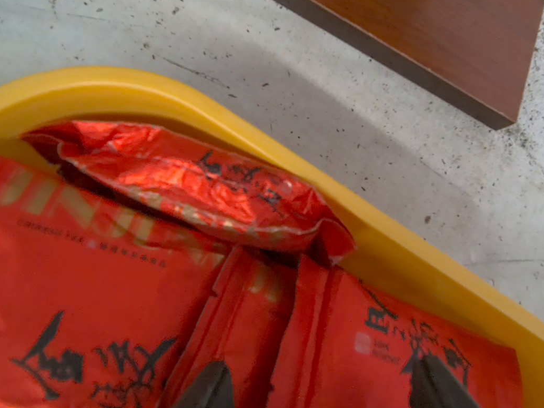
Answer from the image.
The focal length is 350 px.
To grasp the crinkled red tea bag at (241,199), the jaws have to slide left.
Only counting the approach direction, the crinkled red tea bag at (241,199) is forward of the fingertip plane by 2.4cm.
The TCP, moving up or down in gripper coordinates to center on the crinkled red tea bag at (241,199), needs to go 3.8cm up.
